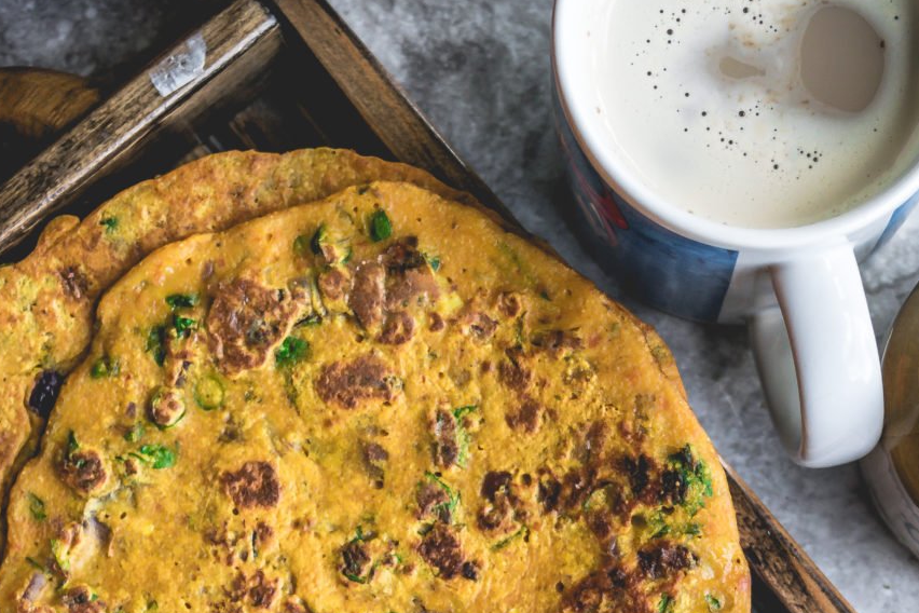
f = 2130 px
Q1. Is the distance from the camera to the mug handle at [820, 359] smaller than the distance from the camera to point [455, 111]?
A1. yep

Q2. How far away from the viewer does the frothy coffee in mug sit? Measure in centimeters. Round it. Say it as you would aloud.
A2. forty-six centimetres

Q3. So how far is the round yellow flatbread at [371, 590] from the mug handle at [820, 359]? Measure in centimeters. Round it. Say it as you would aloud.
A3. eleven centimetres

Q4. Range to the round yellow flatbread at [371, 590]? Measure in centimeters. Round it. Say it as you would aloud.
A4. forty-seven centimetres

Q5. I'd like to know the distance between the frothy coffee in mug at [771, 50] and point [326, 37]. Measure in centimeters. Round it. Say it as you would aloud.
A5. ten centimetres

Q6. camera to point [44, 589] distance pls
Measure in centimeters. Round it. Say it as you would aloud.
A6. forty-eight centimetres

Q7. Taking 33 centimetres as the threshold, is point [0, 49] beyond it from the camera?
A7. yep

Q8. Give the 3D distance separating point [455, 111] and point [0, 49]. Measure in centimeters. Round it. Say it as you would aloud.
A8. twelve centimetres

